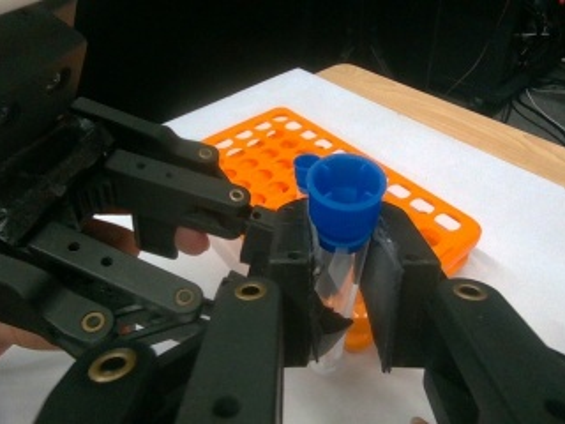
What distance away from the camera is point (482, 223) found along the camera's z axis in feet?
1.053

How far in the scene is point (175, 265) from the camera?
1.066ft

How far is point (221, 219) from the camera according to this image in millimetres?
135

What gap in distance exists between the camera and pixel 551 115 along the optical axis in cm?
150.3

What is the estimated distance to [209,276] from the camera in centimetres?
31.3

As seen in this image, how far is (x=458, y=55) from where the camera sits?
1.366m

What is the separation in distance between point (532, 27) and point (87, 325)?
6.173 feet

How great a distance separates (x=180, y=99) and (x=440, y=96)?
3.320ft

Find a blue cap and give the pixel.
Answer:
[341, 204]

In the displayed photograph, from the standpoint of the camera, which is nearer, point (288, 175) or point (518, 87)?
point (288, 175)

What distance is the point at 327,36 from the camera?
1.463m

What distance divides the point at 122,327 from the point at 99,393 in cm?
5.4

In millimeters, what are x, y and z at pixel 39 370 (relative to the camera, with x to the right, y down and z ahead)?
(-168, 110, 271)

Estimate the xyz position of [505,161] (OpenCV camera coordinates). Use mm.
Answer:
(227, -51, 378)

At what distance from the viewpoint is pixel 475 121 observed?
0.470 meters

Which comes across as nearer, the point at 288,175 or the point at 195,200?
the point at 195,200
